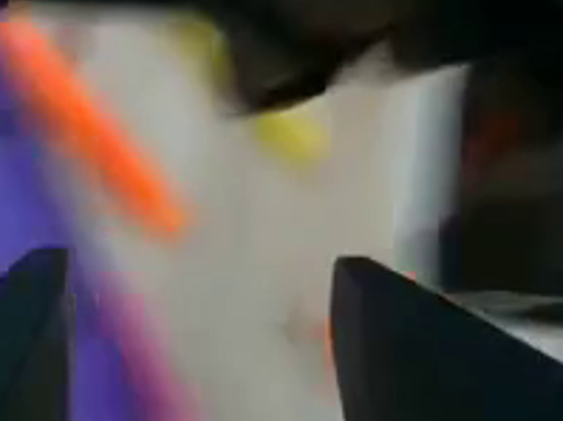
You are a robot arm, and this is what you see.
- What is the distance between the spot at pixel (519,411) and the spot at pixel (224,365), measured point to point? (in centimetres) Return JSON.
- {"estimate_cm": 21.8}
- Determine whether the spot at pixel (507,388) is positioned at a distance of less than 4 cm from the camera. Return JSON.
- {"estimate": false}
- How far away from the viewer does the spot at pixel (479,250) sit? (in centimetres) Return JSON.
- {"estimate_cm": 16.6}
